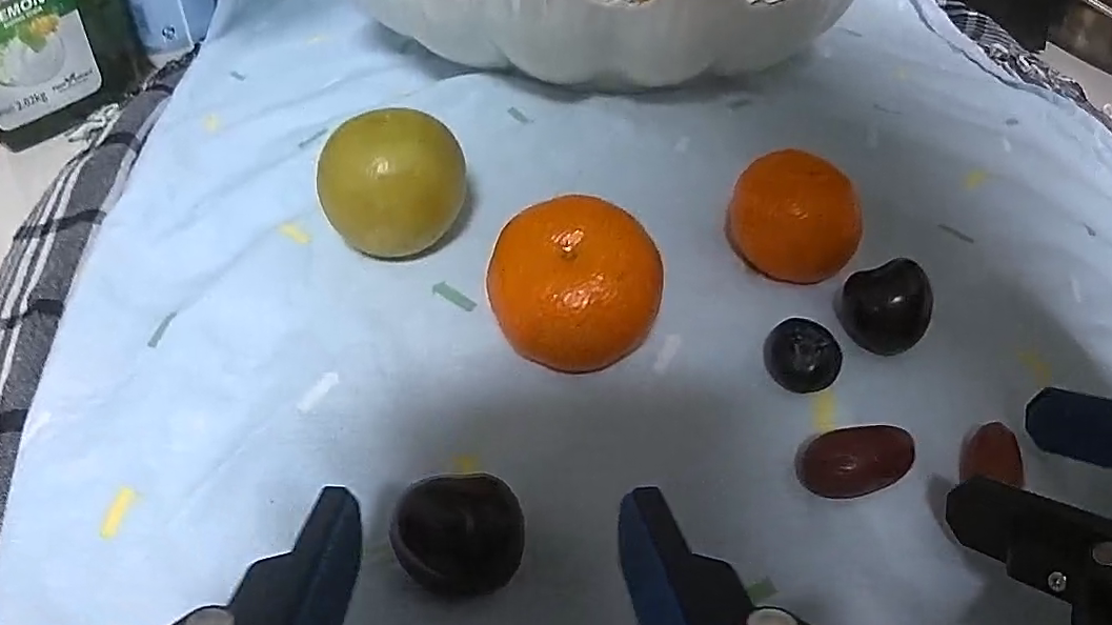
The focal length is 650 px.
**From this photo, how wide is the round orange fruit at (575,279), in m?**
That'd be about 0.045 meters.

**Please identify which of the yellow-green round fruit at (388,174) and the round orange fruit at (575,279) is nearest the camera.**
The closer one is the round orange fruit.

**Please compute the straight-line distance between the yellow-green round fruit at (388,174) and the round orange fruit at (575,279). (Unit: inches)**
Looks like 2.6 inches.

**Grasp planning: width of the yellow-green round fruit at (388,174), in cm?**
About 4.6 centimeters, judging by the image.

